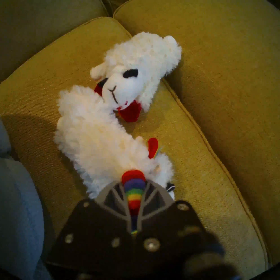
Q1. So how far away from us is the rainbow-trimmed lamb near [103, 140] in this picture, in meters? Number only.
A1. 0.12

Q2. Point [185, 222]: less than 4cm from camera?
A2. no

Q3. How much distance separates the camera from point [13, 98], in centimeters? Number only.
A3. 22

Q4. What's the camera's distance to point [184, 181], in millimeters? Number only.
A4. 161

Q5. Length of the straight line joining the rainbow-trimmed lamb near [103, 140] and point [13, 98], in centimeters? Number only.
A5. 24

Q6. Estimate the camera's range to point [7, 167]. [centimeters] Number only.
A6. 11

